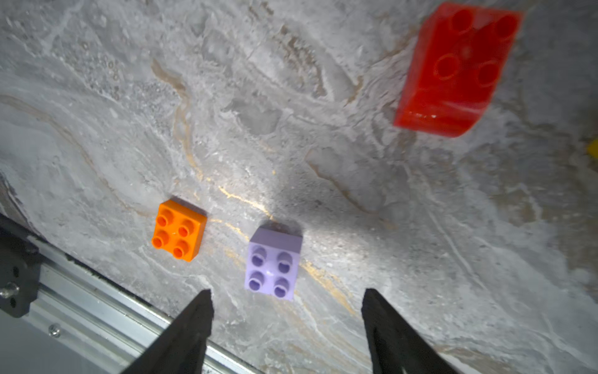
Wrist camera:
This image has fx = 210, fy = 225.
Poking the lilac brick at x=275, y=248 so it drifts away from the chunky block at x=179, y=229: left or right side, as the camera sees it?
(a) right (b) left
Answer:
(b) left
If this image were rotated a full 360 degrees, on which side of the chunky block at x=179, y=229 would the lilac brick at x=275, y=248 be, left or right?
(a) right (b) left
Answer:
(a) right
